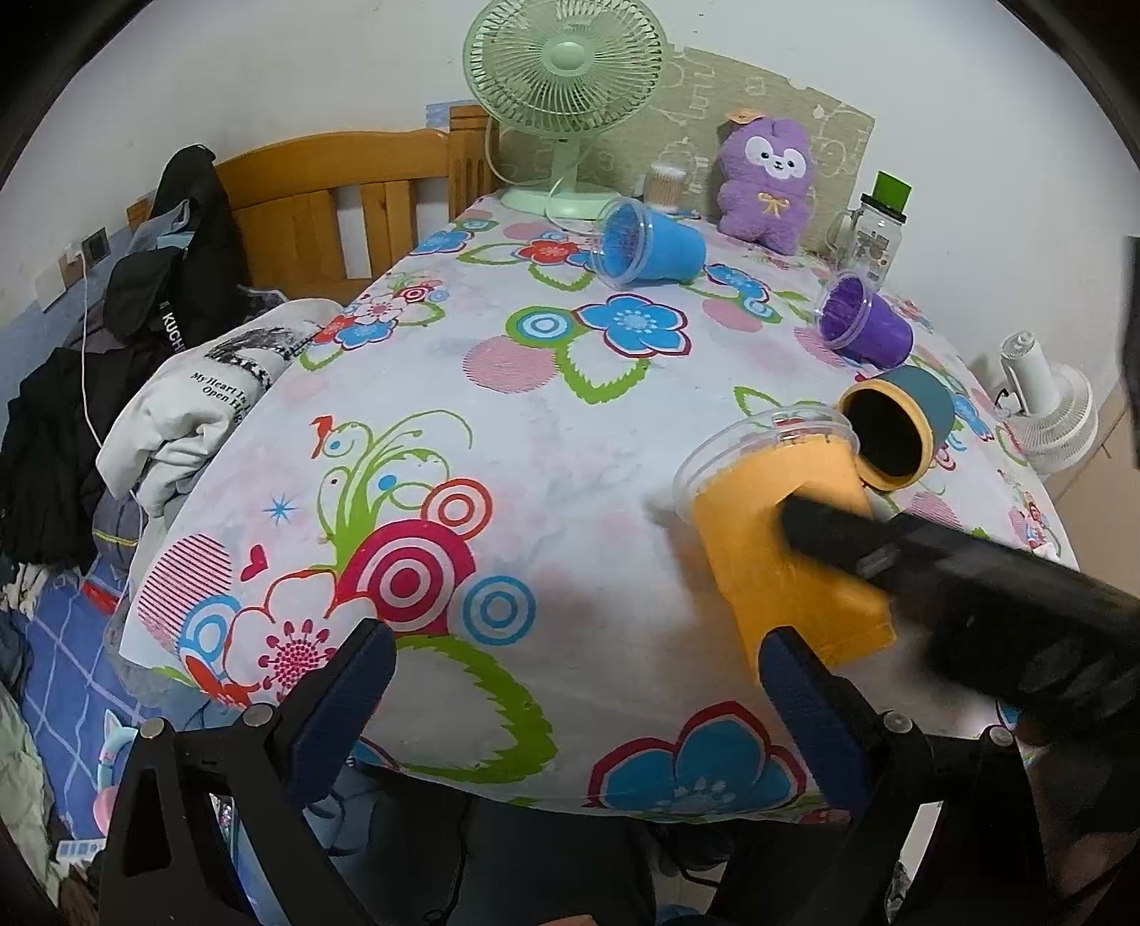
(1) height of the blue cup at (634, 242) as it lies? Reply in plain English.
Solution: It stands 6 centimeters high.
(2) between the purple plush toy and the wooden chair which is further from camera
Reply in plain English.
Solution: the wooden chair
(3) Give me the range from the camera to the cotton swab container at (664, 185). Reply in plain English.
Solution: I'd estimate 50 centimeters.
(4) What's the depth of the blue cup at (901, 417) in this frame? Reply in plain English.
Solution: Roughly 22 centimeters.
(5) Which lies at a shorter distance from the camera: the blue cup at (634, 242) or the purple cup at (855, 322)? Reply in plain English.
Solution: The purple cup is in front.
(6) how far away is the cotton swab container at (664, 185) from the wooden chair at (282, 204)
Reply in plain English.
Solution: Roughly 67 centimeters in a straight line.
